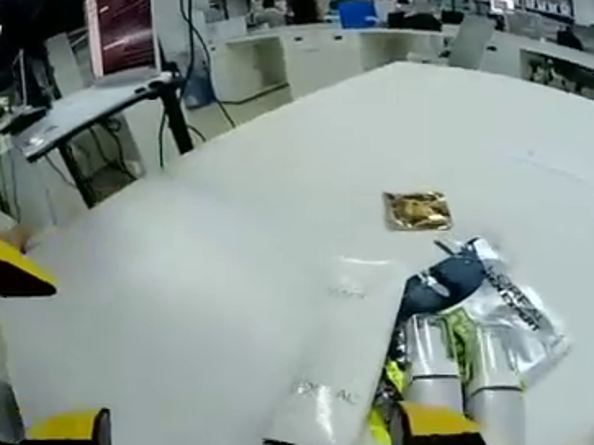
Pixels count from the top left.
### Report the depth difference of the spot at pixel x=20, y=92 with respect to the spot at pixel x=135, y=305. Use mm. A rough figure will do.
687 millimetres

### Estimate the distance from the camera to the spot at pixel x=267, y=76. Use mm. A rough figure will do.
3734 millimetres

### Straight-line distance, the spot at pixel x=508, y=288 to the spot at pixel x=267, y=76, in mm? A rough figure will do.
3945 millimetres

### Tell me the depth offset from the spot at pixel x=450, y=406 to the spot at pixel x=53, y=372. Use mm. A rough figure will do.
73 millimetres

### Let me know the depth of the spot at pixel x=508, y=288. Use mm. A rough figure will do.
223 millimetres

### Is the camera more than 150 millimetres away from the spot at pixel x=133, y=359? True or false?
true

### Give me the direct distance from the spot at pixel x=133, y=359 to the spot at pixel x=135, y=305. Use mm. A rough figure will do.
59 millimetres

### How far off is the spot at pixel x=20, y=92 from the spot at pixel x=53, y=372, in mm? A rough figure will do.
1303 millimetres

